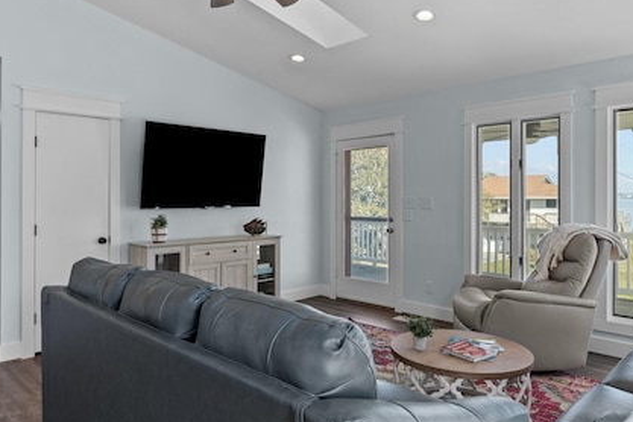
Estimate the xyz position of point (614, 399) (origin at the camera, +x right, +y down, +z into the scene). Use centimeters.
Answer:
(118, 75, 206)

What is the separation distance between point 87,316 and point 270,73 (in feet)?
12.8

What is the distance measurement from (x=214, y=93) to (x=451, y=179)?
8.65 ft

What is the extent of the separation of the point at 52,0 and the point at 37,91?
0.80 meters

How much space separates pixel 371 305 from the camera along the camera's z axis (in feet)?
19.4

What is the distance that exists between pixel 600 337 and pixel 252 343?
387 centimetres

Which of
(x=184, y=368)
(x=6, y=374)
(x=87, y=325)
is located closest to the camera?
(x=184, y=368)

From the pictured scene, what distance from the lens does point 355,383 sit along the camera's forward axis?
1.26 m

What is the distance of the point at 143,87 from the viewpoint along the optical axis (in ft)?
15.6

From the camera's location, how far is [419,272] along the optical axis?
215 inches

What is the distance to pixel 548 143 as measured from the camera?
179 inches

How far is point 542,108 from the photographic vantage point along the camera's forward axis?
448 centimetres

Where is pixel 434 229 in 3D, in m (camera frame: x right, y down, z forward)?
(1.23, 0.19, 5.31)

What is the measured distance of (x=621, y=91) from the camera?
4.03m

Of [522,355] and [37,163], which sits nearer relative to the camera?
[522,355]

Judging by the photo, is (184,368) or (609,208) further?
(609,208)

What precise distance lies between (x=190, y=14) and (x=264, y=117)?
168cm

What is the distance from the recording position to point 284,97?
6002 mm

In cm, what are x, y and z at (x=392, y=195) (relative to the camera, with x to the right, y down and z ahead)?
(85, -18, 572)

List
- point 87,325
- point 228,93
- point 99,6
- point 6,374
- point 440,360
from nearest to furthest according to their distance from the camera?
1. point 87,325
2. point 440,360
3. point 6,374
4. point 99,6
5. point 228,93

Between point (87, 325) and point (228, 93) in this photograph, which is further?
point (228, 93)

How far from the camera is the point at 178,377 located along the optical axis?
151 cm

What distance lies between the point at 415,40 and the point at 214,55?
209 cm
